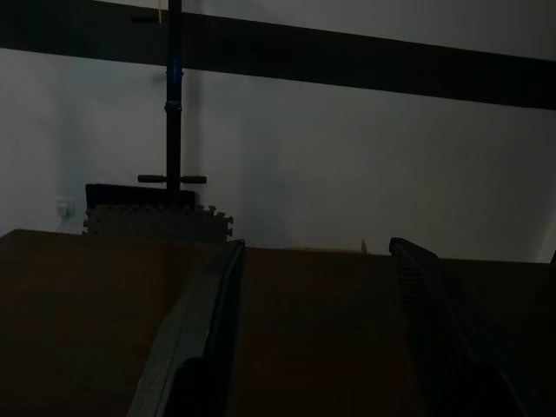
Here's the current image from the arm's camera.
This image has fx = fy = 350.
Prompt: what's the gap in depth from the spot at pixel column 428, row 308 to the spot at pixel column 97, row 345
Answer in centimeters. Use a full sentence.
Response: The spot at pixel column 97, row 345 is farther from the camera than the spot at pixel column 428, row 308 by 22.4 centimeters.

Prompt: what is distance of the spot at pixel column 63, row 360 to the camera
Answer in centimeters. Use a full sentence.
Response: The distance between the lens and the spot at pixel column 63, row 360 is 28.7 centimeters.

Prompt: Estimate how far from the lens the spot at pixel column 184, row 215 is. Answer in centimeters. Use a full sentence.
Response: The camera is separated from the spot at pixel column 184, row 215 by 119.2 centimeters.

Prompt: Find the distance between the spot at pixel column 63, row 360 and the spot at pixel column 401, row 285. Answer in centimeters. Use a full sentence.
Response: The estimated distance from the spot at pixel column 401, row 285 to the spot at pixel column 63, row 360 is 30.1 centimeters.

Prompt: Work out whether the spot at pixel column 56, row 337 or the spot at pixel column 440, row 281 is the more distant one. Use a full sentence.
Response: Of the spot at pixel column 56, row 337 and the spot at pixel column 440, row 281, the camera is farther from the spot at pixel column 56, row 337.

Prompt: Need depth of the spot at pixel column 401, row 285 from the camera. Answer in centimeters. Use a full sentence.
Response: The camera sees the spot at pixel column 401, row 285 at a depth of 10.3 centimeters.

